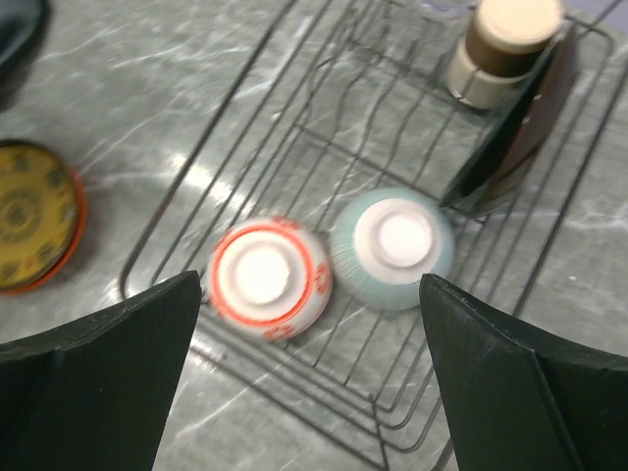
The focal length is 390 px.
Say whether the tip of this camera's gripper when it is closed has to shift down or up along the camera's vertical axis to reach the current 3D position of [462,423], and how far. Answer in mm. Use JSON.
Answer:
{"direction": "down", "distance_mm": 33}

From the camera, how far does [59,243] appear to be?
0.364m

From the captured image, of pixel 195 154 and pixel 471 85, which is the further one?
pixel 195 154

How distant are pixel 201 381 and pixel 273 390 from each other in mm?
68

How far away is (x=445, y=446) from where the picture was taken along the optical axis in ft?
1.138

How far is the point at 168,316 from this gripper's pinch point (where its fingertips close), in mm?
52

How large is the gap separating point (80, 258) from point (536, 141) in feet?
1.375

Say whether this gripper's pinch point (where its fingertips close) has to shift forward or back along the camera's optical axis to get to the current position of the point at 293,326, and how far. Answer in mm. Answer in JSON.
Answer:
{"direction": "forward", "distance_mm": 162}

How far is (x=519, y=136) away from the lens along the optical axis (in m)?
0.239

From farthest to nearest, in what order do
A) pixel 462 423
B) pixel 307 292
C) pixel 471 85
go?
1. pixel 471 85
2. pixel 307 292
3. pixel 462 423

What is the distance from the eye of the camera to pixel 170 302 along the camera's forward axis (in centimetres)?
12.2

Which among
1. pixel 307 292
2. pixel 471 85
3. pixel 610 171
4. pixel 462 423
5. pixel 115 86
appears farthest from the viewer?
pixel 115 86

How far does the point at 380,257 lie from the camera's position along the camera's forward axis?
0.304 metres

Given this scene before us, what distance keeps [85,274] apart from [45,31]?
285 millimetres

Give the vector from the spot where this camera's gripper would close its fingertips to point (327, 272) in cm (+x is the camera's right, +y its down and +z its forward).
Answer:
(1.0, 1.5, 18.1)

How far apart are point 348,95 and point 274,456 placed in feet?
1.189

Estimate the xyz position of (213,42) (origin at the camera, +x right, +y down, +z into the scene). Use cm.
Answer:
(-12.0, -21.2, 42.6)

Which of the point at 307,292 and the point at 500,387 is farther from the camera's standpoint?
the point at 307,292

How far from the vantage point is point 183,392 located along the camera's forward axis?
0.361m

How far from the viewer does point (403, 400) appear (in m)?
0.354

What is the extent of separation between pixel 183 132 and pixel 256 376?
259mm

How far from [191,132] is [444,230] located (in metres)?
0.276

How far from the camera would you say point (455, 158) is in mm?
394

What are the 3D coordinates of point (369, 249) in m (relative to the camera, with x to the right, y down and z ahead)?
(0.038, 0.013, 0.308)

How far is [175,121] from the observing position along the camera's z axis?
0.410 metres

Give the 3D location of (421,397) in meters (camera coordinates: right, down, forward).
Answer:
(0.092, 0.152, 0.355)

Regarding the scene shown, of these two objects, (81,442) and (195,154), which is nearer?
(81,442)
